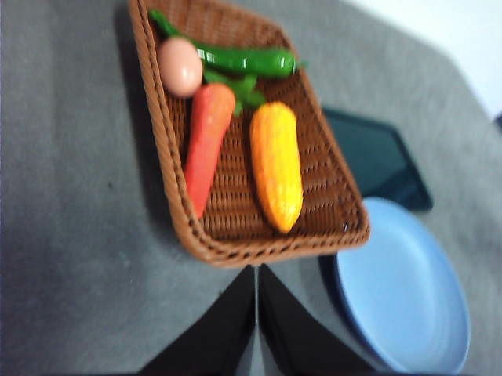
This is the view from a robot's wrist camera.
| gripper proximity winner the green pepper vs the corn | The corn |
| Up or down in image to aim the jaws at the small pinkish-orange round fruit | Up |
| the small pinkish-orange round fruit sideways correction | Left by 70 millimeters |
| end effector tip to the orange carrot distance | 201 millimeters |
